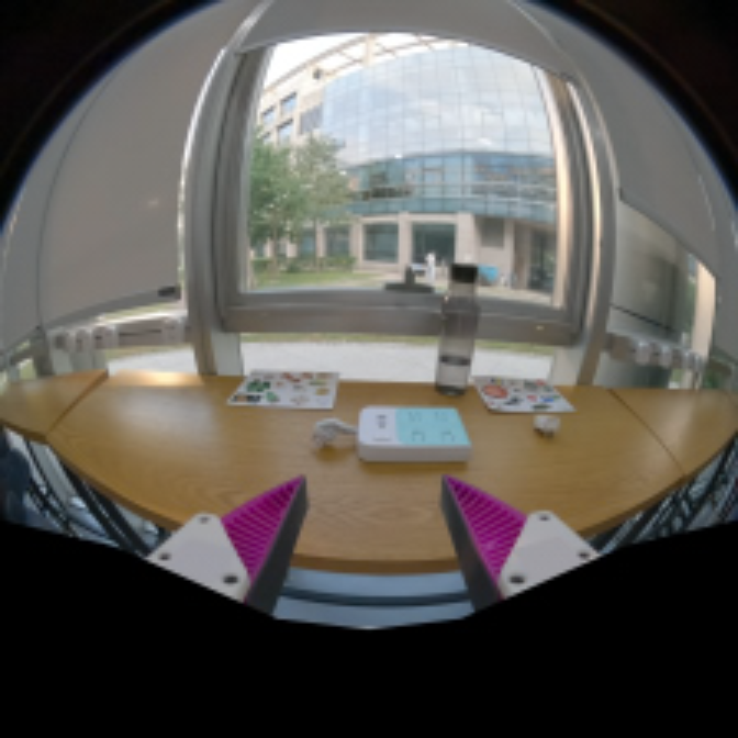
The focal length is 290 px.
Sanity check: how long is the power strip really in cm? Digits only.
15.3
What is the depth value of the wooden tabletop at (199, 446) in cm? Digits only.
37.9
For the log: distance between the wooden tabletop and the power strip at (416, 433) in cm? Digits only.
33.1
